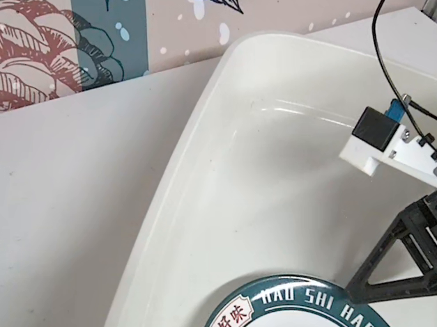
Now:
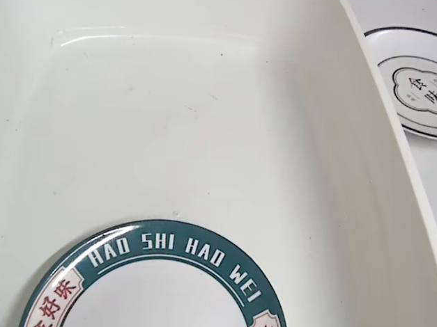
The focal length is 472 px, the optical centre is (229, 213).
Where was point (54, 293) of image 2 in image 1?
[229, 314]
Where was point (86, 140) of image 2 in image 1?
[267, 194]
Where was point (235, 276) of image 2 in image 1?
out of view
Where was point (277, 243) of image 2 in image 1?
out of view
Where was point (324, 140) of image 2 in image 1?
out of view
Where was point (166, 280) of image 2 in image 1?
out of view
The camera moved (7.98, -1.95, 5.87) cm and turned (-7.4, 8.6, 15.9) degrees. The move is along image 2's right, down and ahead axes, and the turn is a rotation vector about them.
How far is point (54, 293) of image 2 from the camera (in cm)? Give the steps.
Same point in image 1: (229, 314)
Lens distortion: small, but non-square pixels can throw off triangulation
Depth by eye: about 32.5 cm
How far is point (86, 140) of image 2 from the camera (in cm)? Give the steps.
Same point in image 1: (267, 194)
Lens distortion: small, but non-square pixels can throw off triangulation
Depth by eye: about 41.9 cm
